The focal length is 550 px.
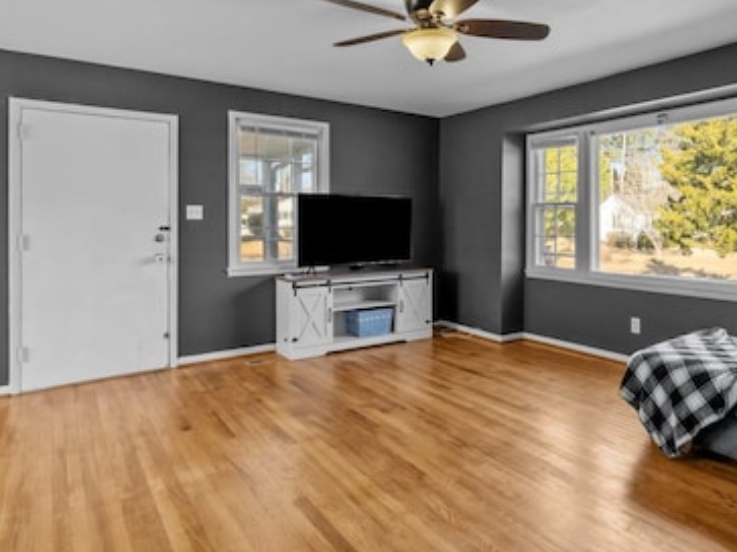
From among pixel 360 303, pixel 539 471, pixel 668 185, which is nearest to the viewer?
pixel 539 471

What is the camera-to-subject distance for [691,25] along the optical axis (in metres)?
3.00

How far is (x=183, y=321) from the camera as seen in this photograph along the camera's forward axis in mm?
5180

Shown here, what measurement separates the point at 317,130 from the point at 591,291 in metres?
3.14

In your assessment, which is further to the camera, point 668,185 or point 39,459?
point 668,185

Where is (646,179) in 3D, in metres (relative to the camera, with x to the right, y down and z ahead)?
(2.40, -0.82, 4.29)

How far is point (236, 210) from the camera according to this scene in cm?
532

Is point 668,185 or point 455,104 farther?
point 455,104

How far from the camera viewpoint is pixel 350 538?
7.67 feet

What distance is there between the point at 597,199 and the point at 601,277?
28.5 inches

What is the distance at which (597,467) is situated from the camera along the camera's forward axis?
107 inches

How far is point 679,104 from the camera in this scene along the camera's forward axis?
3.88m

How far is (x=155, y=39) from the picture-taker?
4.01m

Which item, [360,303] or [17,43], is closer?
[17,43]

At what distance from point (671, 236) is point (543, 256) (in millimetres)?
1503

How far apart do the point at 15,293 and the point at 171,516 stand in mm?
2718

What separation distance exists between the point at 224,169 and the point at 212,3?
6.89ft

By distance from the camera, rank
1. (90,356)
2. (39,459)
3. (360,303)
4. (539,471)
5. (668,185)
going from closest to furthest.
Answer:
(539,471), (39,459), (668,185), (90,356), (360,303)

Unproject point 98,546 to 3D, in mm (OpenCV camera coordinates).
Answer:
(-989, 1024, 2472)

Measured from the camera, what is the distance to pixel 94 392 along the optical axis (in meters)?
4.56

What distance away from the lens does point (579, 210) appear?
4.91 meters

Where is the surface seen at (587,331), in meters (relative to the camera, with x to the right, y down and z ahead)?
(2.06, 0.52, 4.87)

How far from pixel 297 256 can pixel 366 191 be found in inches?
45.2
